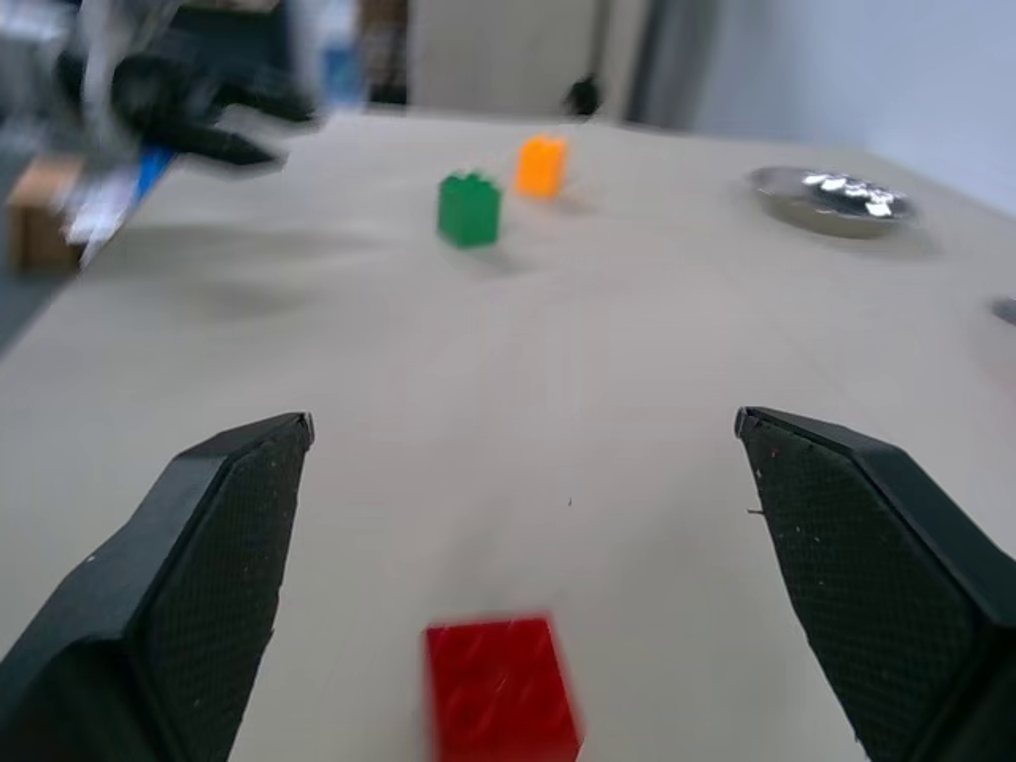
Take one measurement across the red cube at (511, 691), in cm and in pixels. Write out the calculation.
True size ≈ 3.1 cm
Endpoints: (428, 699), (567, 686)
Size in pixels = √((567 − 428)² + (699 − 686)²) = 140 px
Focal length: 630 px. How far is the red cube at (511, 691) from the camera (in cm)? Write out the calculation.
Depth = focal length × true size ÷ size in pixels = 630 × 3.1 ÷ 140 = 13.9 cm
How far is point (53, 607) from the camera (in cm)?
5.6
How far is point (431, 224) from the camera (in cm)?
45.1
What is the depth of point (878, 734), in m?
0.07
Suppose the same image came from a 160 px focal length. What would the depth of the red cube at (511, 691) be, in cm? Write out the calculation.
Depth = focal length × true size ÷ size in pixels = 160 × 3.1 ÷ 140 = 3.5 cm
